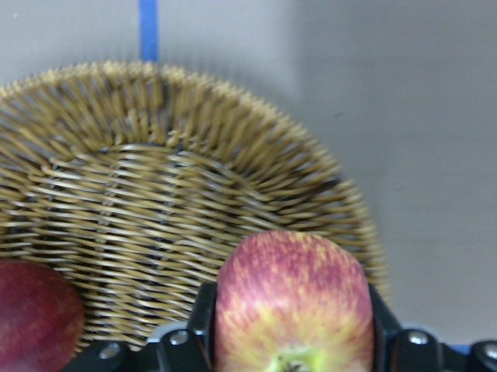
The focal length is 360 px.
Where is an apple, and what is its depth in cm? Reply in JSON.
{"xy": [293, 310], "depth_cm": 11.2}
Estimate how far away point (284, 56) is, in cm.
19.1
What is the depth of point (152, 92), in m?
0.162
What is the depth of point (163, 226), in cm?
19.9
